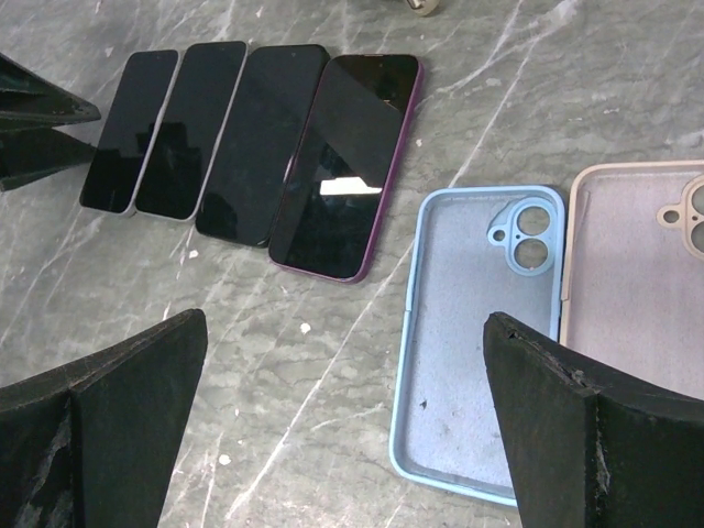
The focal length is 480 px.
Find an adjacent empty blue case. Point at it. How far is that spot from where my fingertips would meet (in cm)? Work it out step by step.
Where the fingertips would meet: at (344, 322), depth ≈ 14.9 cm
Adjacent empty blue case: at (465, 331), depth ≈ 24.8 cm
Ahead = object depth - fingertip depth = 24.8 - 14.9 = 9.9 cm
Right of the fingertips ≈ 5.9 cm
Down from the fingertips ≈ 1.8 cm
Distance = sqrt(ahead^2 + right^2 + down^2) = sqrt(9.9^2 + 5.9^2 + 1.8^2) = 11.7 cm
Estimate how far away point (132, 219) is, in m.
0.382
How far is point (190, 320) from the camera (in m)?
0.138
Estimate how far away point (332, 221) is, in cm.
29.1
